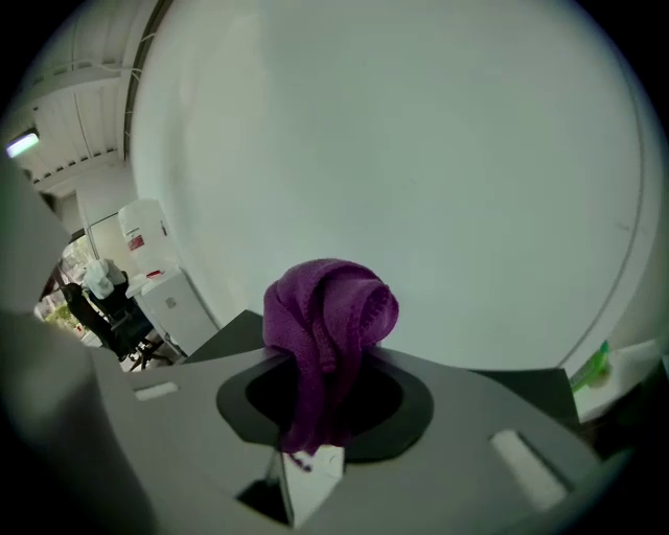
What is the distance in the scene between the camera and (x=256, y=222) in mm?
259

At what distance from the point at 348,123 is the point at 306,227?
0.138m

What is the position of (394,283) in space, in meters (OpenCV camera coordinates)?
(0.079, 0.025, 0.200)

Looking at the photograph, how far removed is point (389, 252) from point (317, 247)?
102mm

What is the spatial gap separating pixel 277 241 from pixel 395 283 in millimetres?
198

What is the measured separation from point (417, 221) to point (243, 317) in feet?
1.637

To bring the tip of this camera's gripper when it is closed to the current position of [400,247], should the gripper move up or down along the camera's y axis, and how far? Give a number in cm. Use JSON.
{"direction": "up", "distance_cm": 7.4}

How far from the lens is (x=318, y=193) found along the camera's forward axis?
186 millimetres

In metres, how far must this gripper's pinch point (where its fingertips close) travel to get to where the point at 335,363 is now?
0.030

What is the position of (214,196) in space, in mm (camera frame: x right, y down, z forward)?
(-265, -150, 284)

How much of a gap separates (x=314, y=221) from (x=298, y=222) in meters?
0.027

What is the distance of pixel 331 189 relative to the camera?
0.176 metres

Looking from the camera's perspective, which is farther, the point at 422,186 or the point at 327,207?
the point at 327,207

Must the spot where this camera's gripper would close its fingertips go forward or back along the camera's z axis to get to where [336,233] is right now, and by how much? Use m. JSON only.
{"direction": "forward", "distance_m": 0.097}

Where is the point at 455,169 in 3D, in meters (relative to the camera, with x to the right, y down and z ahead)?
(0.112, -0.089, 0.113)

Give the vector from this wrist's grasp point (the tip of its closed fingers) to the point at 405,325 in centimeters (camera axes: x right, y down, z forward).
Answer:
(11.6, 4.2, 11.9)

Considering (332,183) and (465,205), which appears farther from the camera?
(332,183)

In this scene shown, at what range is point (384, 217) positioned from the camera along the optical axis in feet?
0.548

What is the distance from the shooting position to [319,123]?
140mm

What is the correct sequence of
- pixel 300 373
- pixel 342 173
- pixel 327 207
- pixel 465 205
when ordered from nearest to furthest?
1. pixel 300 373
2. pixel 465 205
3. pixel 342 173
4. pixel 327 207

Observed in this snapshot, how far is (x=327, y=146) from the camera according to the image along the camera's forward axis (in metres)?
0.151

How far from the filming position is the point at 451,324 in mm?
189

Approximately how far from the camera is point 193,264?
58.2 cm

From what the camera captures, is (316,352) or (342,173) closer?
(316,352)

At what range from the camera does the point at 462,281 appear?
0.159m

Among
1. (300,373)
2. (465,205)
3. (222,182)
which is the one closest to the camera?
(300,373)

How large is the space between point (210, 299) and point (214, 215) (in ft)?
2.013
